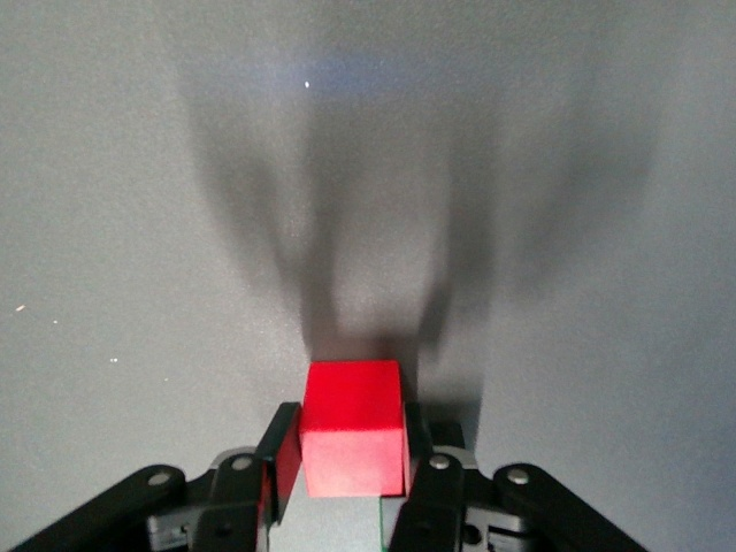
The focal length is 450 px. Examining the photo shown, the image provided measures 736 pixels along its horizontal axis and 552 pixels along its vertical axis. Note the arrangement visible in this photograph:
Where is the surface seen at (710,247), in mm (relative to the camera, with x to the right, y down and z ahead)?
(116, -10, 151)

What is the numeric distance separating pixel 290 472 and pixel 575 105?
0.144 metres

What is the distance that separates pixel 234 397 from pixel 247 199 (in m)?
0.085

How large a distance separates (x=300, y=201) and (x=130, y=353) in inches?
3.64

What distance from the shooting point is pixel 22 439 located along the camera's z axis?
0.191 m

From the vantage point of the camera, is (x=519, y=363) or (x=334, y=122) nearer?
(x=334, y=122)

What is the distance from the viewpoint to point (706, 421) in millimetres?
188

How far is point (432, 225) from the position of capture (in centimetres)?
14.7

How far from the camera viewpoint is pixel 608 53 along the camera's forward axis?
124 mm

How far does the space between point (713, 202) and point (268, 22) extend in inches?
5.85

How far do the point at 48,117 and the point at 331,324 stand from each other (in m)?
0.109

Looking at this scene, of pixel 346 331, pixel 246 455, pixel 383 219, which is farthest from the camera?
pixel 346 331

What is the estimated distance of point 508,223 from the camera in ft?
0.482

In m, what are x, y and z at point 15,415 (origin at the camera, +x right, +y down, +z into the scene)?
(-0.149, 0.058, 0.185)

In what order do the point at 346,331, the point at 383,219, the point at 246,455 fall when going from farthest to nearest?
1. the point at 346,331
2. the point at 383,219
3. the point at 246,455

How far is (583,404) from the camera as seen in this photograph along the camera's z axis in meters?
0.183

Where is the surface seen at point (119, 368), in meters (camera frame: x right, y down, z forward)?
(-0.099, 0.036, 0.174)

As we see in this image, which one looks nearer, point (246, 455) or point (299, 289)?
point (246, 455)

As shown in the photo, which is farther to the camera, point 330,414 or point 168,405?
point 168,405

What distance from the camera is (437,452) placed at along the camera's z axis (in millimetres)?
123

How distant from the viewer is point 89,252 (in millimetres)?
151

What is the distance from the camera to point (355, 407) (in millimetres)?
153

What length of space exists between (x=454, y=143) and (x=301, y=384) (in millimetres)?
108
